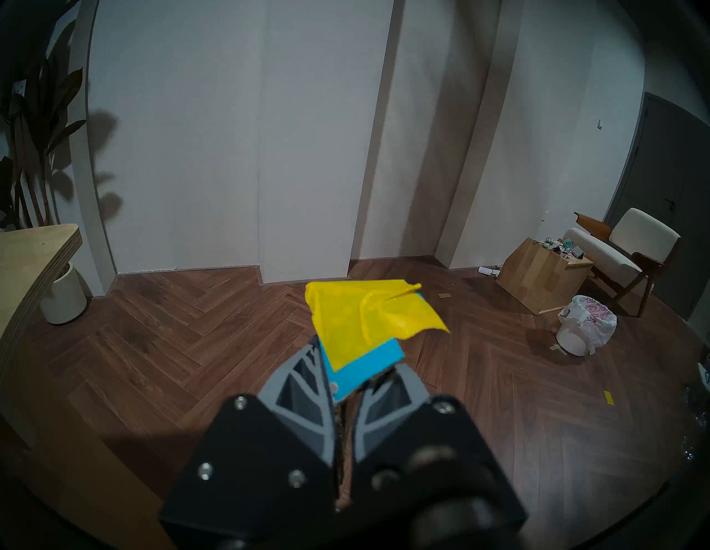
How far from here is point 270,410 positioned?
78 millimetres

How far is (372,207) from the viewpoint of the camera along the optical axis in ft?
5.470

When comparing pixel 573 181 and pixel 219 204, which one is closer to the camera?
pixel 219 204

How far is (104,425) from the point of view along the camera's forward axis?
0.673 m

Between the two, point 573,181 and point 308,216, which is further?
point 573,181

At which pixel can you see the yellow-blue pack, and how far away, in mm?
(365,326), 103 mm

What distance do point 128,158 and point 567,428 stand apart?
2208mm

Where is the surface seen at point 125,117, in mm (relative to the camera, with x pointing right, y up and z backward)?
(-973, 682, -978)

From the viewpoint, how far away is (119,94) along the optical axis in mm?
915

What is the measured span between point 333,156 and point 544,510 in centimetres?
157.5

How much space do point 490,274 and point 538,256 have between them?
0.437 m

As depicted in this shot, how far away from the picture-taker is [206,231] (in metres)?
1.384

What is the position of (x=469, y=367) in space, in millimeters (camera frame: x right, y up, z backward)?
(534, -415, -1137)

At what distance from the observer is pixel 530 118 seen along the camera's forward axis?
4.833ft

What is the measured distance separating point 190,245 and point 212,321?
0.499 meters

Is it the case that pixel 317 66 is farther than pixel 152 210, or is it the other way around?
pixel 152 210

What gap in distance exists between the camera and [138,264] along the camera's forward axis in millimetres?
1336

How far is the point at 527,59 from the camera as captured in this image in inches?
49.20
